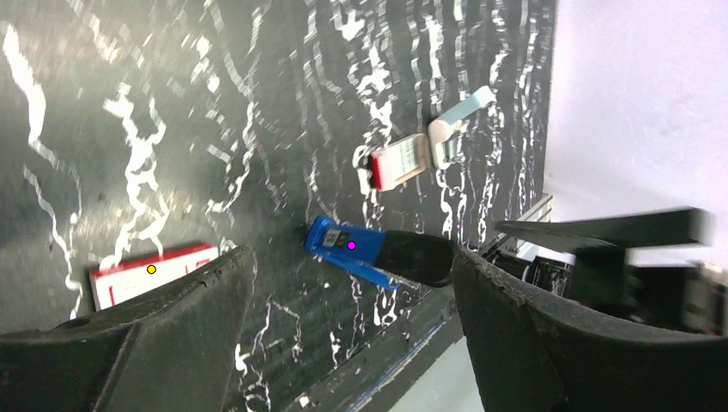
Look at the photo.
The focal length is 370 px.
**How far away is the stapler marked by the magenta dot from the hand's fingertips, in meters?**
0.116 meters.

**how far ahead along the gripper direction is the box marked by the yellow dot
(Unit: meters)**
0.028 meters.

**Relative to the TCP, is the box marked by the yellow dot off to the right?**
No.

